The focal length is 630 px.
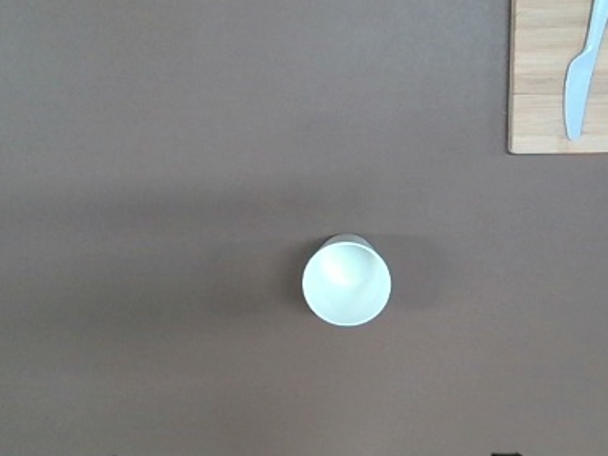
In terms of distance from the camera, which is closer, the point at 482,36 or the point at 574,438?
the point at 482,36

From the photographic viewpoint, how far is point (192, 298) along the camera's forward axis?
2.117ft

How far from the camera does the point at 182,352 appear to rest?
2.156 ft

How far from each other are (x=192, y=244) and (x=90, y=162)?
0.124 metres

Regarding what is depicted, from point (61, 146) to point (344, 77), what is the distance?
0.279m

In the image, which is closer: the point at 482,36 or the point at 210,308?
the point at 482,36

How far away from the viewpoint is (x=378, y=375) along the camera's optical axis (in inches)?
25.56

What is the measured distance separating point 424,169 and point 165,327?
1.000 feet

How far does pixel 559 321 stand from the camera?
2.050 ft

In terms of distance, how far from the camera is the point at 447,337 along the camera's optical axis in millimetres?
637

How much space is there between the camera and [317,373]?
0.653 metres

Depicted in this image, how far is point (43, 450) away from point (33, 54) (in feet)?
1.342

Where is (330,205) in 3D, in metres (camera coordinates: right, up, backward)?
(0.027, 0.022, -0.618)

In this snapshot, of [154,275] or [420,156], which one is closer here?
[420,156]

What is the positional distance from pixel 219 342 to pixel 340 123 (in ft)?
0.830

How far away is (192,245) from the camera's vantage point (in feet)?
2.081

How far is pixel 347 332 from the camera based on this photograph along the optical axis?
64.3 centimetres

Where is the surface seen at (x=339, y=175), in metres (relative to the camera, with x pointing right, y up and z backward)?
(0.035, 0.050, -0.611)

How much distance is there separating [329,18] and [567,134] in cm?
24.7

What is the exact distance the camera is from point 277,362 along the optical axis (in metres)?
0.653

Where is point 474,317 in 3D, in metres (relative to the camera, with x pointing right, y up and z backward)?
(0.173, -0.091, -0.630)
